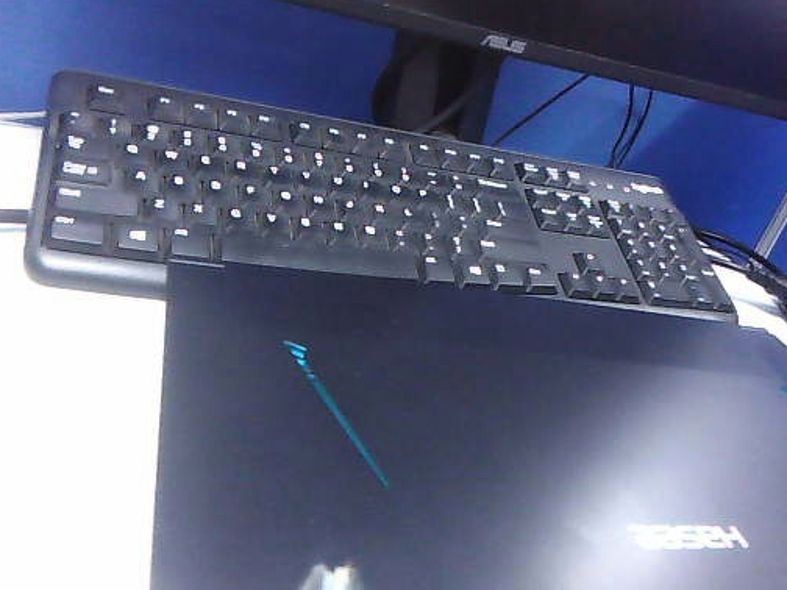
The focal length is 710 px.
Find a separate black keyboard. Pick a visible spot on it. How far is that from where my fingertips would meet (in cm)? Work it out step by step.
Where the fingertips would meet: pixel (332, 576), depth ≈ 9.5 cm
Separate black keyboard: pixel (158, 174), depth ≈ 37.0 cm
Ahead = object depth - fingertip depth = 37.0 - 9.5 = 27.5 cm
Right of the fingertips ≈ -11.8 cm
Down from the fingertips ≈ -10.0 cm
Straight-line distance = sqrt(ahead^2 + right^2 + down^2) = sqrt(27.5^2 + (-11.8)^2 + (-10.0)^2) = 31.6 cm
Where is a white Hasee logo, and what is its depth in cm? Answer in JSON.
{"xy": [650, 536], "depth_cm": 24.7}
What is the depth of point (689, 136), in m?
0.721
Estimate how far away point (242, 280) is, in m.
0.320
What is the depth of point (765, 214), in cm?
82.6
